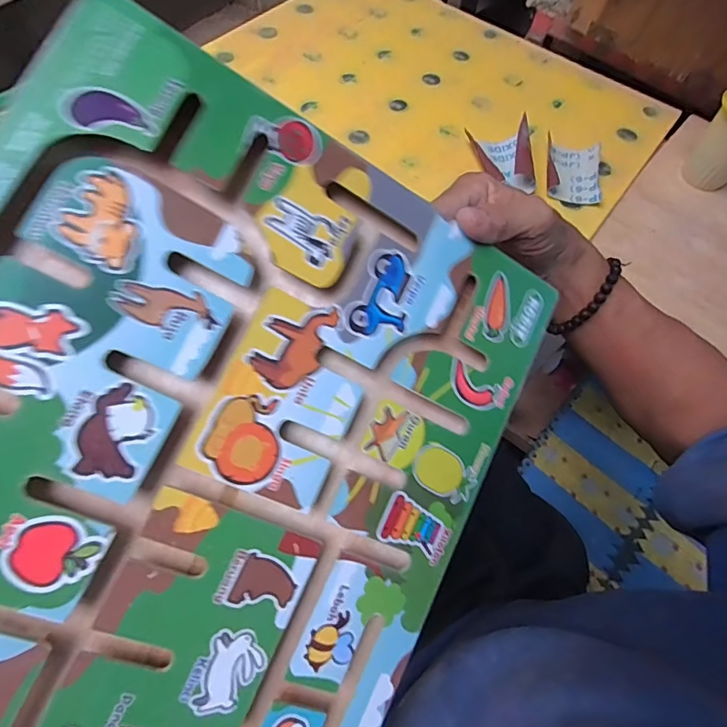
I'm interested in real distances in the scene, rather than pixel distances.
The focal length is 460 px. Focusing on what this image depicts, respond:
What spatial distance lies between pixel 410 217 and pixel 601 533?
27.79 inches

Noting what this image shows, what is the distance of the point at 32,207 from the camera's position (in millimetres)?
206

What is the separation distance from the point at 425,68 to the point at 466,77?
0.062 meters

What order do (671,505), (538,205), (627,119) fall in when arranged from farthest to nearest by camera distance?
(627,119)
(671,505)
(538,205)

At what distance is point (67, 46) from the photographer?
0.207m

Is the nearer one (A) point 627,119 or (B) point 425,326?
(B) point 425,326

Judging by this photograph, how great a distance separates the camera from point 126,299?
0.219 metres

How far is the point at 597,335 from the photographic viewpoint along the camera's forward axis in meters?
0.364

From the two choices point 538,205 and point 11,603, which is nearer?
point 11,603

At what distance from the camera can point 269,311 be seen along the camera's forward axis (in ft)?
0.789

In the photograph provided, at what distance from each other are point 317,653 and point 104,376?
0.180 meters

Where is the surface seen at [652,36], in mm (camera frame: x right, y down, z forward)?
(389, -440, 599)

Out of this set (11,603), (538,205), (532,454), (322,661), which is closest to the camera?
(11,603)

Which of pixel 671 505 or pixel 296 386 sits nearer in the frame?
pixel 296 386

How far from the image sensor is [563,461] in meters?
0.791

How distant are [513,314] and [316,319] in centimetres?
12.5

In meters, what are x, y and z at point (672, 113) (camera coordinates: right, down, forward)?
(0.448, -0.362, 0.647)

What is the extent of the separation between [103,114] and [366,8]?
2.366 feet

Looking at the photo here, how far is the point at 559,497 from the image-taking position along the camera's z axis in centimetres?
77.3

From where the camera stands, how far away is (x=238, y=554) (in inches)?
9.43

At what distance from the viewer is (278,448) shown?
243 millimetres

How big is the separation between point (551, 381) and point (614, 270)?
0.585 metres

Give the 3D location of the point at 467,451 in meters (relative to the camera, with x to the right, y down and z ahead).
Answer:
(0.063, 0.052, 0.279)
